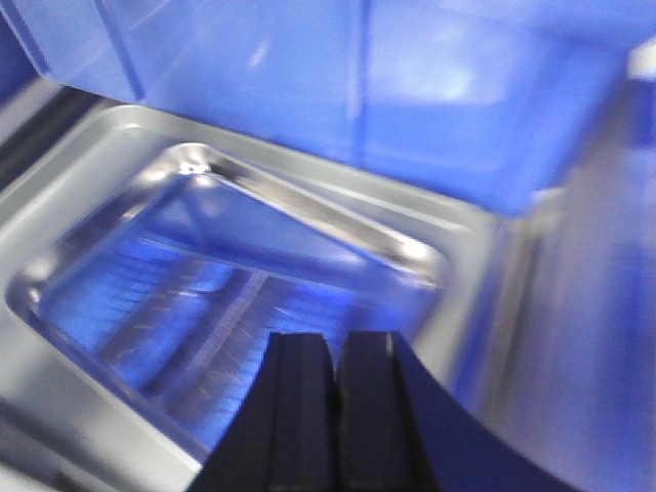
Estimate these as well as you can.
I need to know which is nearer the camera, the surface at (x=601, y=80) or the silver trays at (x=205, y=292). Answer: the surface at (x=601, y=80)
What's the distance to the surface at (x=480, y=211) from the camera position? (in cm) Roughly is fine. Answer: approximately 36 centimetres
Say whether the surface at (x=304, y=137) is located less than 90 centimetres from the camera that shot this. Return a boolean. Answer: true
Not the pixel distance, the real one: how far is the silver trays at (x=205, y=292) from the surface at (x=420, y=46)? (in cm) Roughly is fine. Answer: approximately 21 centimetres
